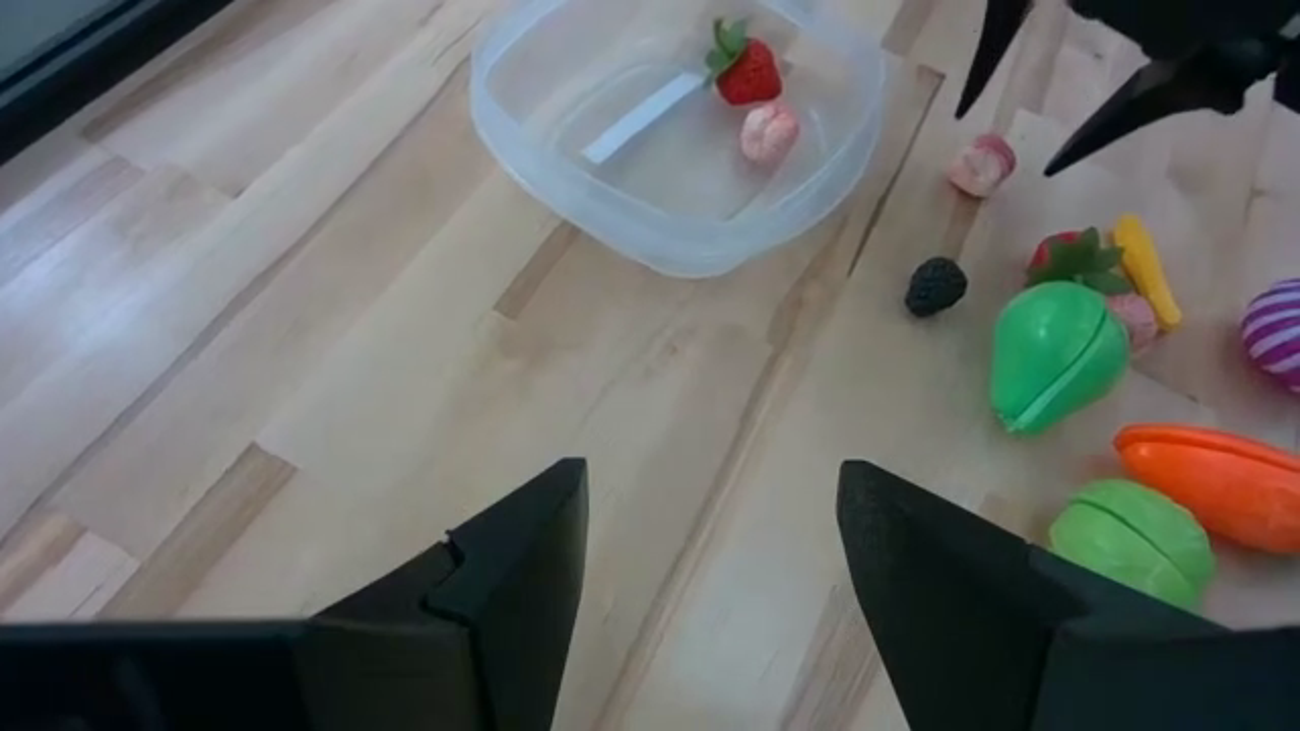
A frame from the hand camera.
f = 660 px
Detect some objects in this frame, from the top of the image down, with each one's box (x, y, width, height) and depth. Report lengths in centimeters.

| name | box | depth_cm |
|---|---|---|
| clear plastic container | [471, 0, 415, 278] | 34.2 |
| red toy strawberry | [707, 18, 75, 88] | 32.3 |
| pink toy berry | [739, 102, 61, 65] | 30.7 |
| pink toy berry | [947, 134, 69, 65] | 32.7 |
| yellow toy banana | [1113, 213, 69, 118] | 31.5 |
| red toy strawberry | [1026, 227, 105, 69] | 29.0 |
| toy blackberry | [906, 258, 61, 59] | 28.7 |
| green toy pear | [991, 282, 138, 153] | 25.3 |
| pink toy berry | [1107, 294, 53, 61] | 28.1 |
| orange toy carrot | [1113, 424, 187, 130] | 24.2 |

